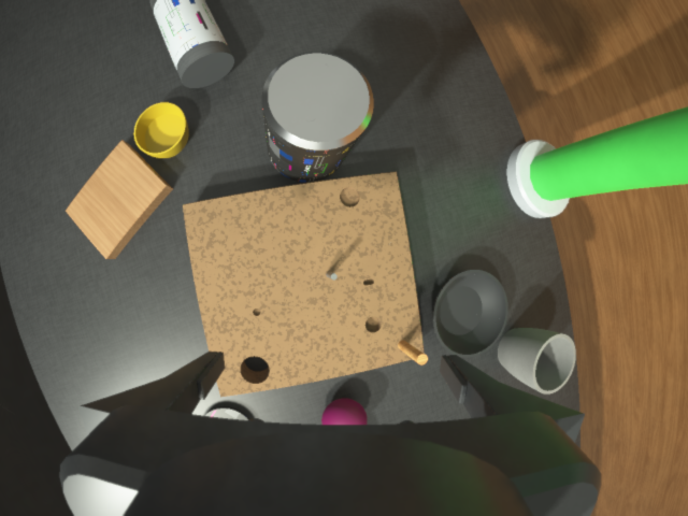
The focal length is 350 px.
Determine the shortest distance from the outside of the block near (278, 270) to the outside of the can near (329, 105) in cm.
approx. 0.5cm
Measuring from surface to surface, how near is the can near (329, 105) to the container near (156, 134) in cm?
approx. 7.4cm
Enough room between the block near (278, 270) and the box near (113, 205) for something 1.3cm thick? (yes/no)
yes
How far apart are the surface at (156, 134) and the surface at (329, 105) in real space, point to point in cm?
approx. 18.5cm
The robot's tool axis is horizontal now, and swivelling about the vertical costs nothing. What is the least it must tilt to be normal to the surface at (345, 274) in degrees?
approx. 90 degrees
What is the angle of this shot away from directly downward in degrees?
approx. 10 degrees
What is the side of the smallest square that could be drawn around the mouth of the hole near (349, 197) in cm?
approx. 1.7cm
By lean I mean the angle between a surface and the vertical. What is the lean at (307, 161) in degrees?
approx. 0 degrees
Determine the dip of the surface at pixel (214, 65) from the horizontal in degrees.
approx. 90 degrees
